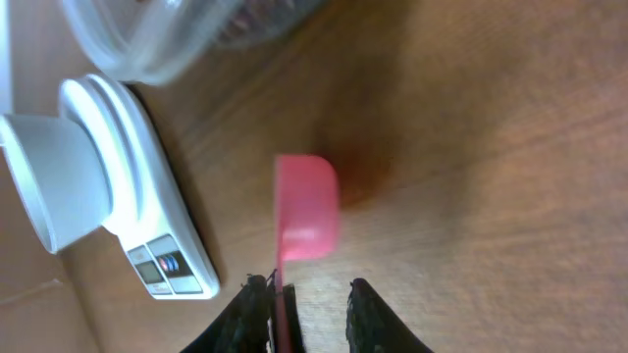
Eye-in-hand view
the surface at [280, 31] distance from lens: 15.0 cm.
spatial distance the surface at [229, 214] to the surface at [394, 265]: 12.9 cm.
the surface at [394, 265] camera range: 14.5 cm.
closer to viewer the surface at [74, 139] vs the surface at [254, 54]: The surface at [254, 54].
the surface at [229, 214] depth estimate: 22.9 cm.
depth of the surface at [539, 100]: 9.5 cm.
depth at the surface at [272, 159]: 18.2 cm.
